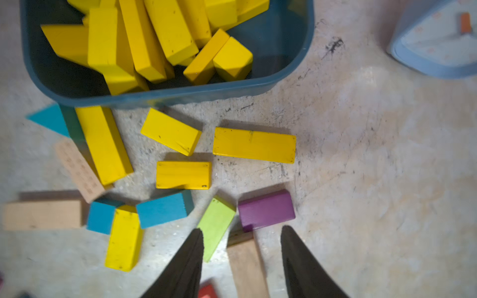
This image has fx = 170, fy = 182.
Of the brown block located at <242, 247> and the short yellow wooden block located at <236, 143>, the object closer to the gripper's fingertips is the brown block.
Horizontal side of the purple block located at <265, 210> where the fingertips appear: left
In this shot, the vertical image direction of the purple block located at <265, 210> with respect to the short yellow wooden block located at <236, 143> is down.
